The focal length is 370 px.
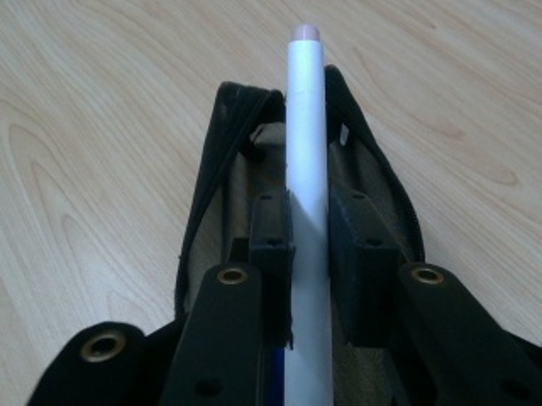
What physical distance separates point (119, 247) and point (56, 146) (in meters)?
0.091

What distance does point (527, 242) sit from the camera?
201mm

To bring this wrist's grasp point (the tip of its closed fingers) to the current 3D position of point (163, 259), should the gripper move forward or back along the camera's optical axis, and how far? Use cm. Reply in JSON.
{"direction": "forward", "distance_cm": 9.9}

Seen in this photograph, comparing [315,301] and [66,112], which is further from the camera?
[66,112]

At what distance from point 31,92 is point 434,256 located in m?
0.296

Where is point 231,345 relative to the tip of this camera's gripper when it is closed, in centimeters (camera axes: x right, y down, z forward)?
(-1.5, 1.5, -5.6)

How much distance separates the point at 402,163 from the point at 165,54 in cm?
18.8

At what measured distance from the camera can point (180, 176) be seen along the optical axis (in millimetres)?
232

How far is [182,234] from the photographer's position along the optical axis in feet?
0.710

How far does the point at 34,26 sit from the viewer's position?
297mm

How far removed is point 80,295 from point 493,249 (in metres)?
0.231

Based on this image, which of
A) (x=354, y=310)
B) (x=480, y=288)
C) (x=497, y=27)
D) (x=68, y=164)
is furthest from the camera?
(x=497, y=27)

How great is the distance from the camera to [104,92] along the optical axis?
0.867 ft

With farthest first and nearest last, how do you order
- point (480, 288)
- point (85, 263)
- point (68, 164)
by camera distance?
point (68, 164), point (85, 263), point (480, 288)

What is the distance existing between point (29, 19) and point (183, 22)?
0.432 feet

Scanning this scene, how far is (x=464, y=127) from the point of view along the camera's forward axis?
0.233 m

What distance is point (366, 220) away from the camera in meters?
0.087

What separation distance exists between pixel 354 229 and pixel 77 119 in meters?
0.240

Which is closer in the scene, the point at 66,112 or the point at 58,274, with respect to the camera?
the point at 58,274

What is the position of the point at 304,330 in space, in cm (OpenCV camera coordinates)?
(0.8, 3.2, 9.3)

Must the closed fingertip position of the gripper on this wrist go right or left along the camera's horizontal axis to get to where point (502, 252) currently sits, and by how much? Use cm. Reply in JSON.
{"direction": "right", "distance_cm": 11.7}

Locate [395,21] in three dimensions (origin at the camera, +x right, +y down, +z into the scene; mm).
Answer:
(93, -136, 274)

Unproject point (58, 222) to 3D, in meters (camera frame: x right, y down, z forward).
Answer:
(-0.130, 0.012, 0.225)

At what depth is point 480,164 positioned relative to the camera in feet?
0.729

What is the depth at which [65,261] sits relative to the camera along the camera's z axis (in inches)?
8.44

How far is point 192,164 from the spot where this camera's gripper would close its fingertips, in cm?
14.0

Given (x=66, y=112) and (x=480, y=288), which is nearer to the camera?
(x=480, y=288)
